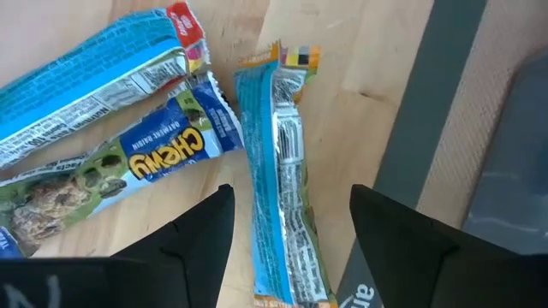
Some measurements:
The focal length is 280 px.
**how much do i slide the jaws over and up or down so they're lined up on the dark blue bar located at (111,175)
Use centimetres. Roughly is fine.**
left by 8, up by 0

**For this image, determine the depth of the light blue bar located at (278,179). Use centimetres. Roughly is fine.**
12

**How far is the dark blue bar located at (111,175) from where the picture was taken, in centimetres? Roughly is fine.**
12

